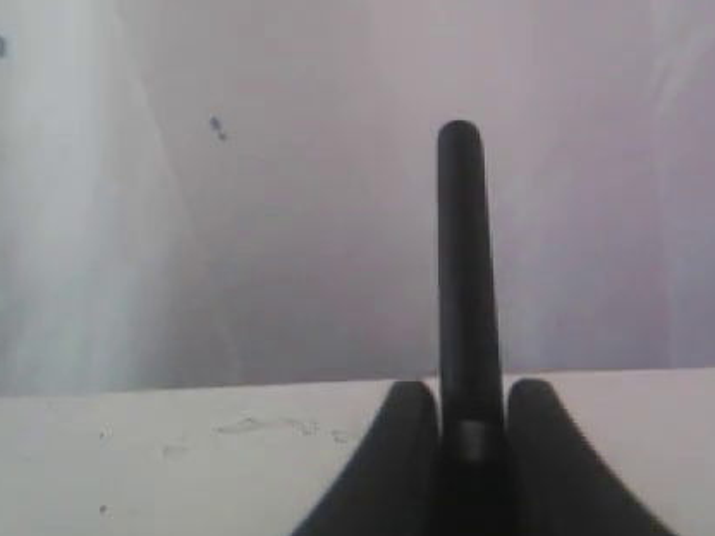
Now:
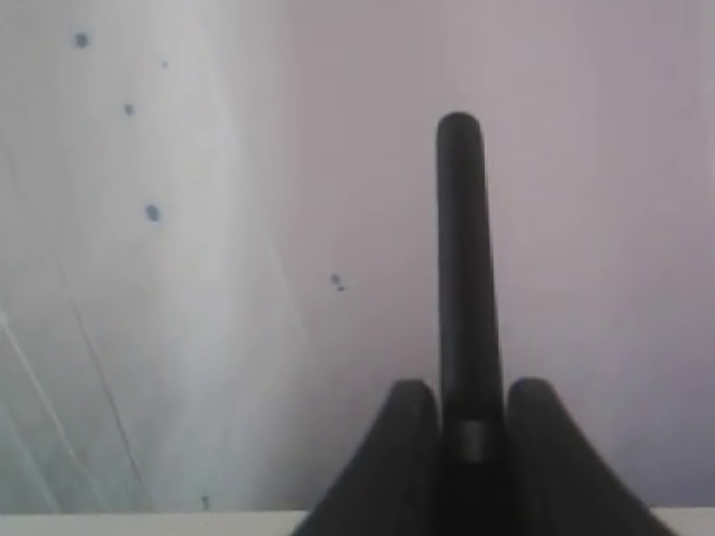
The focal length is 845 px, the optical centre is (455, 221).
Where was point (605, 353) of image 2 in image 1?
[528, 220]
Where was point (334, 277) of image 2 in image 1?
[214, 121]
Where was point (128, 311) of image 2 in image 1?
out of view
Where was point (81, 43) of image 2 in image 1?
out of view
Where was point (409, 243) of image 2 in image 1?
[304, 80]
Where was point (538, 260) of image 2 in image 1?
[453, 102]
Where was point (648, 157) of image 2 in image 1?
out of view
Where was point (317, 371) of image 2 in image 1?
[195, 248]
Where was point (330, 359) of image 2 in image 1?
[211, 232]
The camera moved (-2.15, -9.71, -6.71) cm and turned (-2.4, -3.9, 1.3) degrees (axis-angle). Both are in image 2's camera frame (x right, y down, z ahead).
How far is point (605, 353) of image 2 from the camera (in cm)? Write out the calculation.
Match in image 1: (528, 220)
Lens distortion: small
With the camera's turn undone = (528, 220) rotated by (2.4, 3.9, -1.3) degrees = (586, 182)
Disparity in y = 182 - 353 = -171 px
Pixels from centre = 182 - 221 = -39 px
Depth = (focal length * move down - pixels from centre * move ahead) / disparity = (845 * (-9.71) - (-39) * (-6.71)) / (-171) = (-8204.95 - 261.69) / (-171) = -8466.64 / (-171) = 49.5 cm
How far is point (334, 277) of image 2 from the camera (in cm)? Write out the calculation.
Match in image 1: (214, 121)
Lens distortion: small
With the camera's turn undone = (214, 121) rotated by (2.4, 3.9, -1.3) degrees = (271, 92)
Disparity in y = 92 - 277 = -185 px
Pixels from centre = 92 - 221 = -129 px
Depth = (focal length * move down - pixels from centre * move ahead) / disparity = (845 * (-9.71) - (-129) * (-6.71)) / (-185) = (-8204.95 - 865.59) / (-185) = -9070.54 / (-185) = 49.0 cm
